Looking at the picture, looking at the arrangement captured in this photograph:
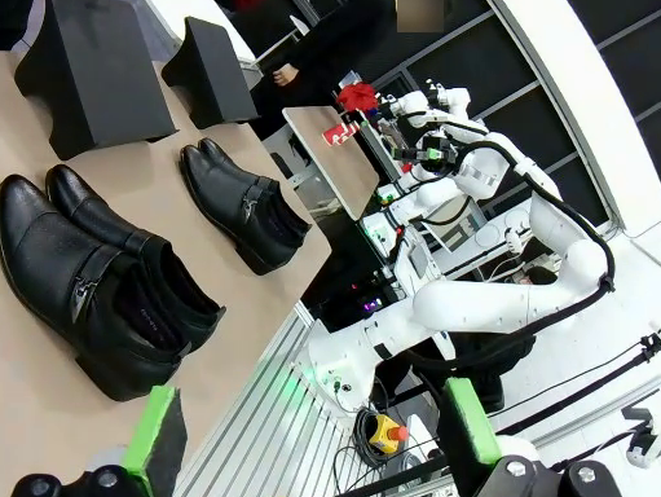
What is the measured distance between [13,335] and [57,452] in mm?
119

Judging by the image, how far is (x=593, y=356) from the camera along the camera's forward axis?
10.403 ft

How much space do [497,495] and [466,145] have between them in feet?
3.706

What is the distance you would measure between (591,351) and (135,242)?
11.975ft

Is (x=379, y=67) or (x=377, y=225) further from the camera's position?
(x=379, y=67)

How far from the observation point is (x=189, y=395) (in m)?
0.542

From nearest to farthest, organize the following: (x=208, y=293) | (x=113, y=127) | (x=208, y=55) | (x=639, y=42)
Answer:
(x=113, y=127), (x=208, y=293), (x=208, y=55), (x=639, y=42)

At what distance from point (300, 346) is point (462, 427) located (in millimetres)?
1000

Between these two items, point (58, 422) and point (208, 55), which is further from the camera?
point (208, 55)

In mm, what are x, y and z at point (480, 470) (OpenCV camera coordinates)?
(39, 57, 107)

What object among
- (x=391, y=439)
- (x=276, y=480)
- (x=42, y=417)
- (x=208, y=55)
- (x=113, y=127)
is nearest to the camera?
(x=42, y=417)

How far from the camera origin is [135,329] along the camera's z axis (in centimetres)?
42.1

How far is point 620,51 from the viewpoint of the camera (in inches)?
147.45

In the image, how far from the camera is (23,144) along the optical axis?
49.1 centimetres

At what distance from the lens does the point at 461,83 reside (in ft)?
14.555

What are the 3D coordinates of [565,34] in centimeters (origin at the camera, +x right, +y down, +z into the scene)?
(226.1, -205.9, 378.4)

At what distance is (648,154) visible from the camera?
13.016ft

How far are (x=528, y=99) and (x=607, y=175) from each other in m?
1.110

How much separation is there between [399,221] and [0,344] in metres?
1.973

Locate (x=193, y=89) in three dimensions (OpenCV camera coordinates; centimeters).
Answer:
(-28.4, -33.3, 91.5)

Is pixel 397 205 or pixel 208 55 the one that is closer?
pixel 208 55

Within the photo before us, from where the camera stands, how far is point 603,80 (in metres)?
3.845

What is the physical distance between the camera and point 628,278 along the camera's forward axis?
3633mm
